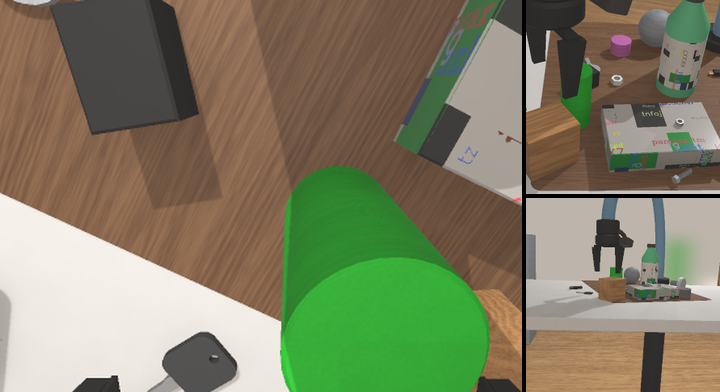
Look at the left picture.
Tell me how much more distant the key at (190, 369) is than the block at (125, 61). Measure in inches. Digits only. 2.1
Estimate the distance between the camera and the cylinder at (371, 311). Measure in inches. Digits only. 2.8
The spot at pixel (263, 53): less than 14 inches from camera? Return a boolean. true
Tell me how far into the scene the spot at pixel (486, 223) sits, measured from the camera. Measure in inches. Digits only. 5.9
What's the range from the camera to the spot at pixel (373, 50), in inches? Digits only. 5.4
